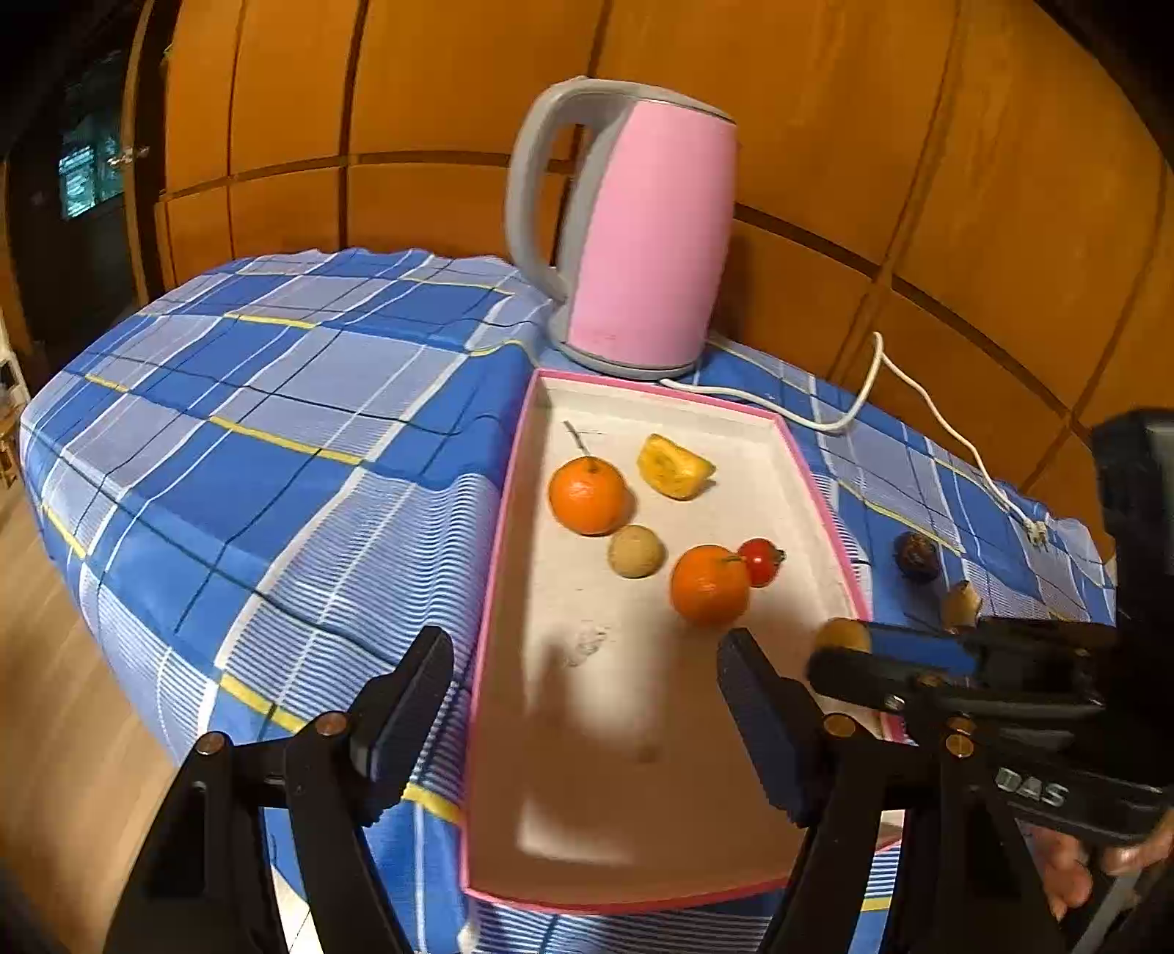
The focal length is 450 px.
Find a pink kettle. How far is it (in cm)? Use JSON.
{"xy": [633, 279], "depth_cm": 30.8}
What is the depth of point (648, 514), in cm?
26.0
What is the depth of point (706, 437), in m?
0.324
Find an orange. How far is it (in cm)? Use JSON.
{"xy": [711, 577], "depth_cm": 19.4}
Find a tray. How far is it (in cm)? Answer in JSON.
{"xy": [613, 789], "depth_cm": 15.3}
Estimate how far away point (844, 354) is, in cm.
46.1
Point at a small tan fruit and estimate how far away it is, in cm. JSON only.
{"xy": [633, 551], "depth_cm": 21.5}
